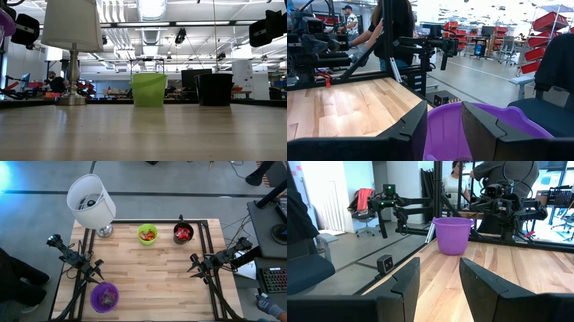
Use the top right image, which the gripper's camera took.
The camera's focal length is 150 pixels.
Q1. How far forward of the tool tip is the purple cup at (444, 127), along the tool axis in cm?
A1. 10.6

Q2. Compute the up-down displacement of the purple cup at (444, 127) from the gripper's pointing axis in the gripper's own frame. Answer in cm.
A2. down 10.0

